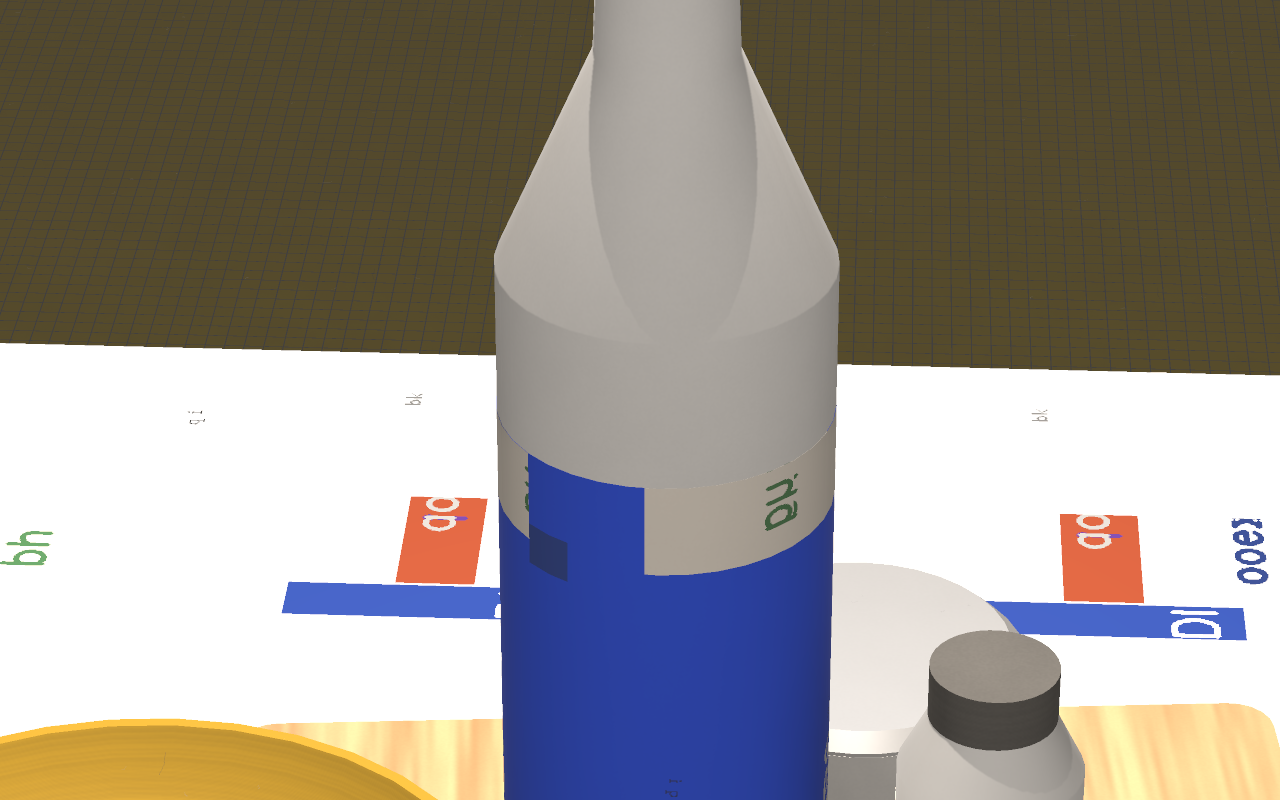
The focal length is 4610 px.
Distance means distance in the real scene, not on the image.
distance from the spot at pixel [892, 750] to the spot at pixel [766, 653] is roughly one hundred two millimetres
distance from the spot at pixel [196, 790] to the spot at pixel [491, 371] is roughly two hundred sixty-two millimetres
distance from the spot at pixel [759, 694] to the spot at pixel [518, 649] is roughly fifty-six millimetres
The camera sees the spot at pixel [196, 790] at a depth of one thousand one hundred twelve millimetres.
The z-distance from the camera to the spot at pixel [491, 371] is one thousand three hundred forty-four millimetres.
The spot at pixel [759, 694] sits one thousand thirty-two millimetres from the camera.
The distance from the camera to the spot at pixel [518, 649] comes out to one thousand forty-two millimetres.
